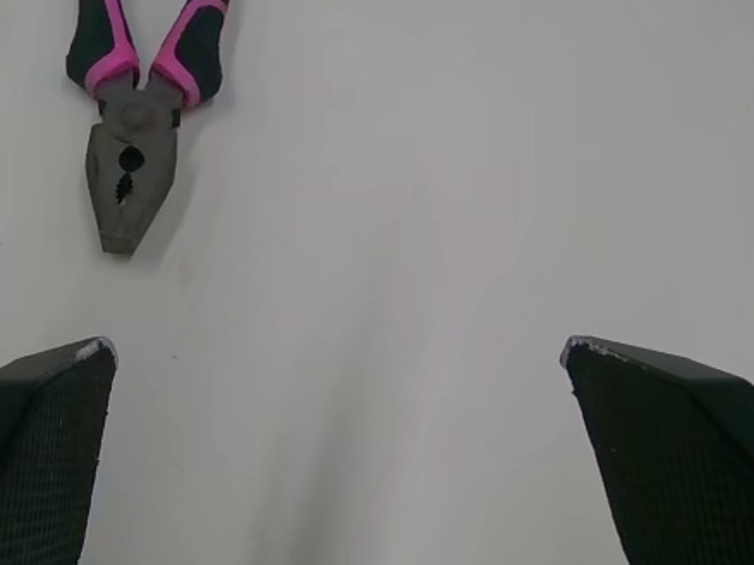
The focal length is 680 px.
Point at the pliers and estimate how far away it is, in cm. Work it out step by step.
Location: (131, 146)
Opposite edges: (67, 59), (222, 81)
Apparent size = √((222 - 67)² + (81 - 59)²) = 157 px
Actual size ≈ 4.9 cm
Depth = focal length × actual size / apparent size = 680 × 4.9 / 157 = 21.2 cm
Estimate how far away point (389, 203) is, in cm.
22.8
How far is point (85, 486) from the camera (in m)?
0.089
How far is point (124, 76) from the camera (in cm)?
21.2
